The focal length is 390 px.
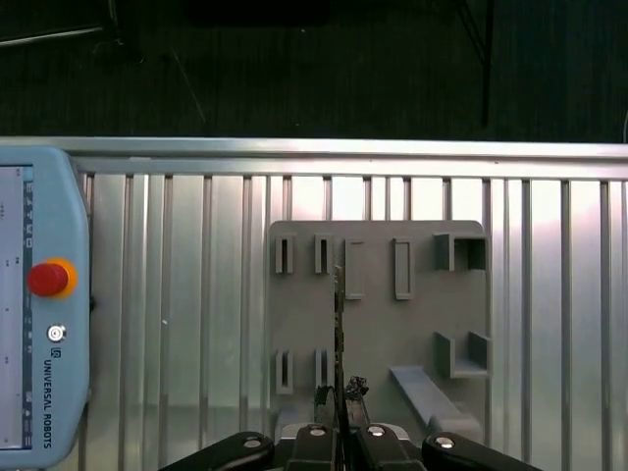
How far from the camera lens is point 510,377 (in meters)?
0.378

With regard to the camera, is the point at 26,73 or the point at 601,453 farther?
the point at 26,73

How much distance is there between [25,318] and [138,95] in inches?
39.41

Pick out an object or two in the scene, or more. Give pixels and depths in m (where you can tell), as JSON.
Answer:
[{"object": "teach pendant", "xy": [39, 305], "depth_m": 0.348}, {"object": "ram", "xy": [339, 314]}, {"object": "grey fixture", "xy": [378, 295], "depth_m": 0.374}]

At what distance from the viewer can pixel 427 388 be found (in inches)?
12.52

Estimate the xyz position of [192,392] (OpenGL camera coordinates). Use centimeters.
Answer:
(-11.7, -14.9, -37.9)

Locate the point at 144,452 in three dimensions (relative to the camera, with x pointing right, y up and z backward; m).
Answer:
(-0.165, -0.208, -0.378)

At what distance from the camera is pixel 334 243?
1.198ft

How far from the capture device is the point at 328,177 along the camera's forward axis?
385 millimetres

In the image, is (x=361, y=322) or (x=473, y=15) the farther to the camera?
(x=473, y=15)

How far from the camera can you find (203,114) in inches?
45.97

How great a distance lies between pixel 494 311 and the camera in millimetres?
379

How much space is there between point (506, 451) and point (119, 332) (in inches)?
15.68

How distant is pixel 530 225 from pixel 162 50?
3.884 ft

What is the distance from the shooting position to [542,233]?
1.254 ft

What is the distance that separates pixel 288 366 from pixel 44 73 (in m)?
1.302

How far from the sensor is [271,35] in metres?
1.179
